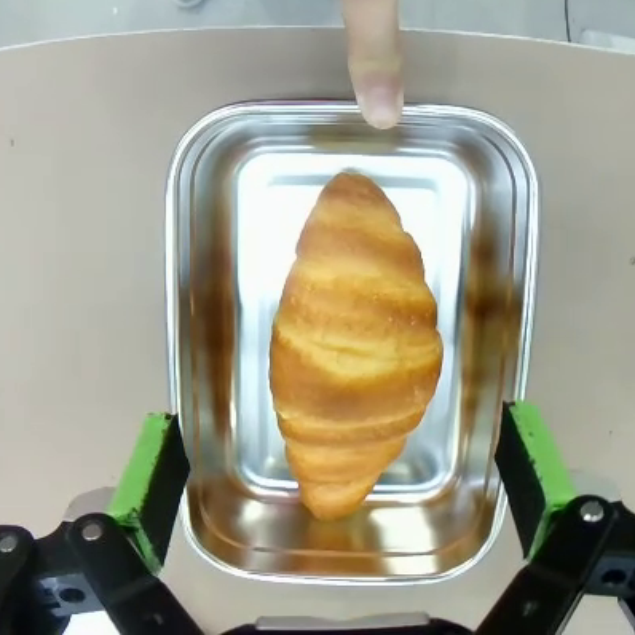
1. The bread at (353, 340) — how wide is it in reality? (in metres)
About 0.065 metres
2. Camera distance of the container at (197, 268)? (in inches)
About 8.6 inches
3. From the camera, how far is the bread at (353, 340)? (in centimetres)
About 20.6 centimetres
